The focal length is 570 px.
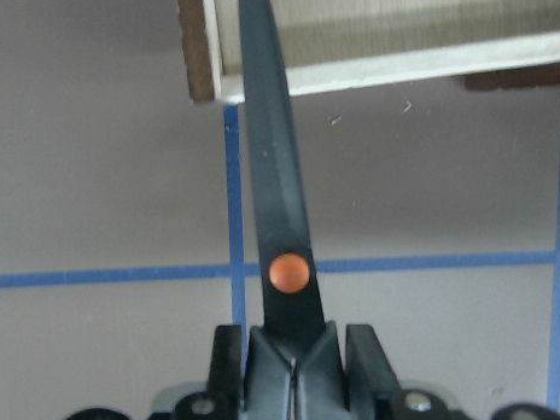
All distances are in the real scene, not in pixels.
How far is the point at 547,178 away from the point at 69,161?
1.092 feet

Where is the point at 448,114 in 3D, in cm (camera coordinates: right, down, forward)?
(11.5, -6.6, 39.1)

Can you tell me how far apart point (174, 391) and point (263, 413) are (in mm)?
31

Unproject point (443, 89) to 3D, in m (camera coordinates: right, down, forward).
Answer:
(0.112, -0.082, 0.389)

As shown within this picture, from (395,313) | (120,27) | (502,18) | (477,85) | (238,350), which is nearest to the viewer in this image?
(238,350)

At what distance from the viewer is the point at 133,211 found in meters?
0.38

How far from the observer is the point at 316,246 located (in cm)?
40.2

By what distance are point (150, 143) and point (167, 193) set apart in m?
0.04

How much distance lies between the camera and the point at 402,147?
39.2cm

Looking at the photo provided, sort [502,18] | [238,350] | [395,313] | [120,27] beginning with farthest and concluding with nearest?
[395,313] > [120,27] > [502,18] > [238,350]

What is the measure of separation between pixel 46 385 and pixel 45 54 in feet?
0.75

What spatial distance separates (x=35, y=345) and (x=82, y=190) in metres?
0.12

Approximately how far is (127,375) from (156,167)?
0.501ft

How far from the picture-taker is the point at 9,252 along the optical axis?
1.241ft

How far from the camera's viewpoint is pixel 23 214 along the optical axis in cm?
37.4

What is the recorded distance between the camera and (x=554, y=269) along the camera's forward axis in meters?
0.42

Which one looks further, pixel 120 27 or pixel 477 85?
pixel 477 85

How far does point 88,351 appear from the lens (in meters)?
0.40

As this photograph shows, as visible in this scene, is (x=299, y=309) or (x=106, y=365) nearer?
(x=299, y=309)

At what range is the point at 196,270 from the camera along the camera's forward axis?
39.8cm

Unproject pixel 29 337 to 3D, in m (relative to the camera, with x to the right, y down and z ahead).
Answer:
(-0.175, 0.089, 0.390)

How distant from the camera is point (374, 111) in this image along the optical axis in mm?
386

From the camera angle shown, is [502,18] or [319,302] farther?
[502,18]
